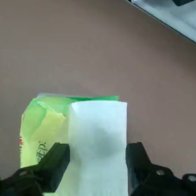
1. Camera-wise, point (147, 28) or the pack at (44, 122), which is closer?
pack at (44, 122)
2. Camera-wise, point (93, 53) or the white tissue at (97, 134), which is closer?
white tissue at (97, 134)
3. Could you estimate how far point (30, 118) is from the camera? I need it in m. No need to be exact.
0.17
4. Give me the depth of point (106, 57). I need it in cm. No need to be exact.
24
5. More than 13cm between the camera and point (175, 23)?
Yes.
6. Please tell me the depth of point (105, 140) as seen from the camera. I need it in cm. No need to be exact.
16
